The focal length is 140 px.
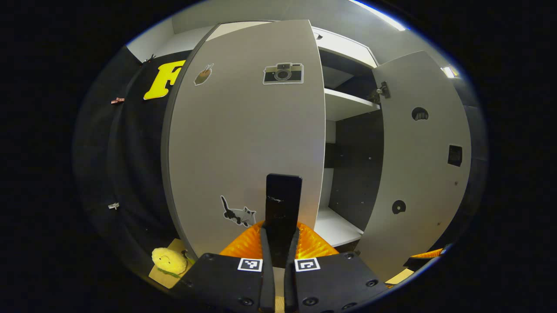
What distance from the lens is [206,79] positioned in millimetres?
135

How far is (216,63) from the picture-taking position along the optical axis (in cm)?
13.4

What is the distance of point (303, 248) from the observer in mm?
73

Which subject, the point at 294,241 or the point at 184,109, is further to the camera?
the point at 184,109

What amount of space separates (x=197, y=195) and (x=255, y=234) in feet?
0.327

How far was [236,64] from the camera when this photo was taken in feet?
0.450

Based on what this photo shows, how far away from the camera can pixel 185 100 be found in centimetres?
13.4

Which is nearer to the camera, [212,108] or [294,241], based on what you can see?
[294,241]

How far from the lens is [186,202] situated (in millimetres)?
149

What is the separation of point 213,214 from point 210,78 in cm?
19.9

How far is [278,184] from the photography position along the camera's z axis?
4.10 inches

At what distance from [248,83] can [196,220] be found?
21.3cm

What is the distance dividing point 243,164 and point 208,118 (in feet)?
0.239

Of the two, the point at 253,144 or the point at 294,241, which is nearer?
the point at 294,241

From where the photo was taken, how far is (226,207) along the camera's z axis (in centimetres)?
15.1

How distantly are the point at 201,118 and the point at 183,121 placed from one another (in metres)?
0.026

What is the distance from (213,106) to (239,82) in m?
0.044

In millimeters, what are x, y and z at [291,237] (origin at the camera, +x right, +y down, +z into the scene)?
(12, 74, 98)

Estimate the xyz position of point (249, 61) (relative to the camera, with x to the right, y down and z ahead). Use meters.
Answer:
(-0.038, -0.147, 0.138)

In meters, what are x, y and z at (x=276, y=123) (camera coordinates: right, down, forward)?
(-0.001, -0.042, 0.141)

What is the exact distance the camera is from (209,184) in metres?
0.147
